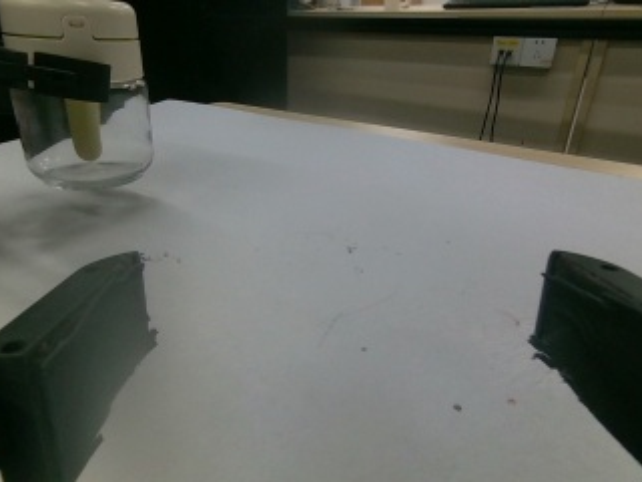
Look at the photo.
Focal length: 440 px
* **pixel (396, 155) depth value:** 42 centimeters
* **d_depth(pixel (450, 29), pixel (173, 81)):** 29 centimeters
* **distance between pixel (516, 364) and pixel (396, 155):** 27 centimeters
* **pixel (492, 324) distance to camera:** 21 centimeters
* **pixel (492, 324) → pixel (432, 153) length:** 24 centimeters
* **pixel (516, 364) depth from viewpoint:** 19 centimeters
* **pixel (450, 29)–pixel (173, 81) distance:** 85 centimeters
